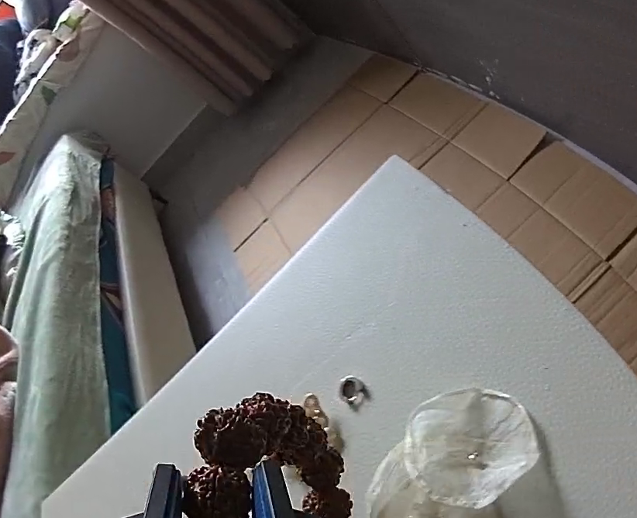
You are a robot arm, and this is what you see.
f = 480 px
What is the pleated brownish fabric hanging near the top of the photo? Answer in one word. Curtain
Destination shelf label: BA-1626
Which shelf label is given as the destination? BA-1626
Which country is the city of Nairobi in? Kenya
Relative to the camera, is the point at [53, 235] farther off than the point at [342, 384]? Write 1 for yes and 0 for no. 1
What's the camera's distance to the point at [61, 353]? I'd estimate 57.8 centimetres.
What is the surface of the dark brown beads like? They have a rough, bumpy and deeply grooved surface.
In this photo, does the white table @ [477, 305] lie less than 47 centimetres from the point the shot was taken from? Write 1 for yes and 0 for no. 1
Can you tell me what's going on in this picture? A gripper is at a string of dark brown beads on a white surface, with a small metal ring and a sheer pouch nearby and a bed and flattened cardboard in the background.
